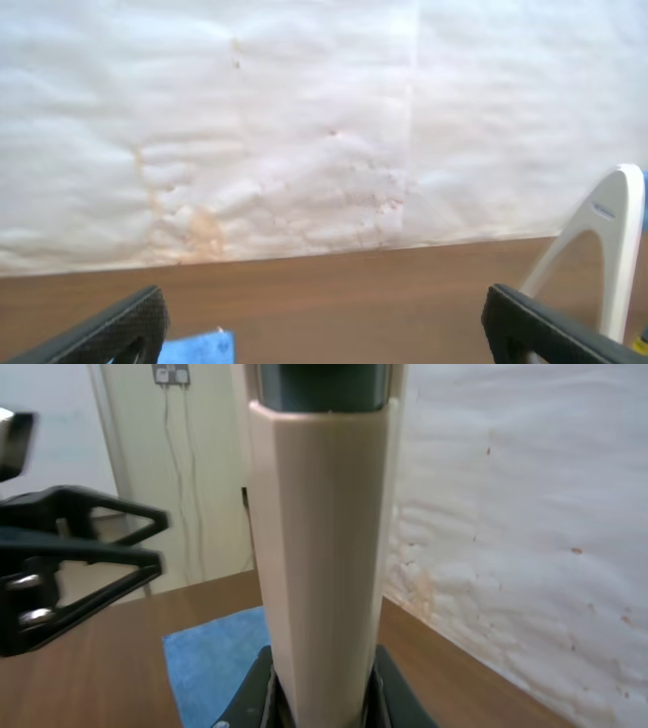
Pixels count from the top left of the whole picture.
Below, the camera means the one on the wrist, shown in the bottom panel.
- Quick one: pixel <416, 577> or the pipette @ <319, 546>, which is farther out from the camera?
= pixel <416, 577>
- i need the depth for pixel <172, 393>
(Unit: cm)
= 142.4
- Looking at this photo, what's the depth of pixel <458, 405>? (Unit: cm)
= 56.2
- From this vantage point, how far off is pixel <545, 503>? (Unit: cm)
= 47.3
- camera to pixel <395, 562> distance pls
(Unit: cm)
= 76.8
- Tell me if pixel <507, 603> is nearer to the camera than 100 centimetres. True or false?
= true
